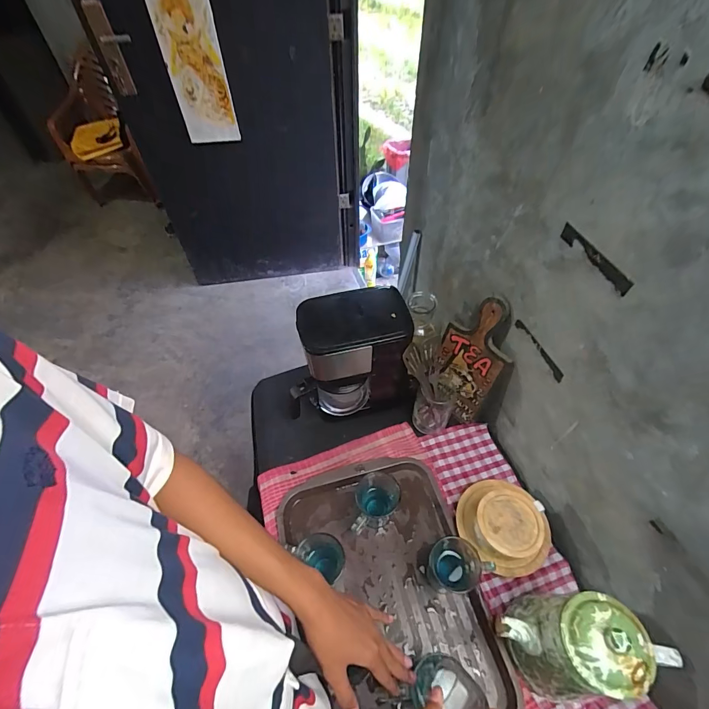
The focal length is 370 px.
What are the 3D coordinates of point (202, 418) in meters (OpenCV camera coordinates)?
(-0.676, 0.283, 1.665)

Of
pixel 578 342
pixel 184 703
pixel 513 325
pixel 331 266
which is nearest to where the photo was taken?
pixel 184 703

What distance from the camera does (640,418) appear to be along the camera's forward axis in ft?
1.50

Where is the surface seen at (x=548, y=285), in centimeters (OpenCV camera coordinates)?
(29.0, -10.3, 55.8)

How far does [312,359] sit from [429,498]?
0.35 metres

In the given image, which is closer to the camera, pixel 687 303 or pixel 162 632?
pixel 162 632

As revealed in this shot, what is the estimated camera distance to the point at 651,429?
0.45 meters

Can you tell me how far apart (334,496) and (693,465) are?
1.746 feet

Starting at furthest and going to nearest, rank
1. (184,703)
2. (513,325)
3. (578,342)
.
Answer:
(513,325)
(578,342)
(184,703)

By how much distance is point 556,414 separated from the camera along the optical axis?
61.4 cm

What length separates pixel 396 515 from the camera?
69.5 cm

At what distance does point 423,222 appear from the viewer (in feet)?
3.04

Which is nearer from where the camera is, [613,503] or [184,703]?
[184,703]

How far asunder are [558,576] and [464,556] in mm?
180

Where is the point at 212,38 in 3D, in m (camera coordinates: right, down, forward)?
(-0.433, -0.966, 1.143)

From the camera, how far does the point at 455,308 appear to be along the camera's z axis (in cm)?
87.7

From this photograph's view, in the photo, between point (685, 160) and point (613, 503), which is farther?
point (613, 503)

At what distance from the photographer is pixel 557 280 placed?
0.54 m

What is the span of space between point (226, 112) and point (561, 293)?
1409 mm

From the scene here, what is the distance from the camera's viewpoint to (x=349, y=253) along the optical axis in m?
2.40

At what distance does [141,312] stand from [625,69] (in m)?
2.14

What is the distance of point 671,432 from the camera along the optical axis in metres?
0.42

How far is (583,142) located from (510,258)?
0.20 m
